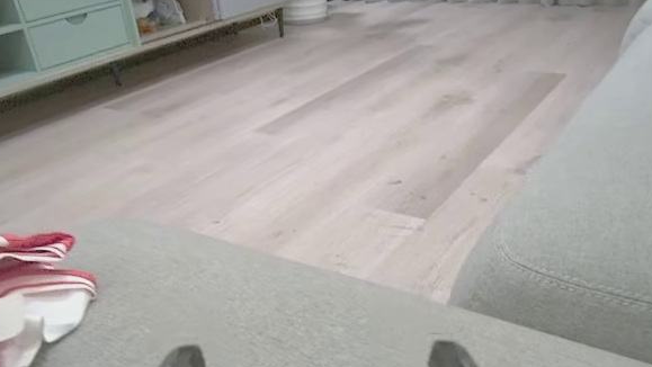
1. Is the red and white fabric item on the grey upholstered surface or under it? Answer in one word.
On
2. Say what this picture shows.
It shows a room with a light wood-look floor, grey upholstered furniture in the foreground and a low cabinet with pale green parts at the back left.
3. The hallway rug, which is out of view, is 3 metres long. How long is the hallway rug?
The hallway rug is 3 metres long.
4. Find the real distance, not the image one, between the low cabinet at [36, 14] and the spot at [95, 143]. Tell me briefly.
I get 1.6 feet.
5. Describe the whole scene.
The view looks over a grey upholstered surface toward a pale wood-look floor, with more grey upholstery on the right. A folded red and white fabric item lies at the lower left, and two dark gripper tips show at the bottom edge. A low cabinet with pale green sections stands on legs at the upper left, with a white ribbed object near its far end.
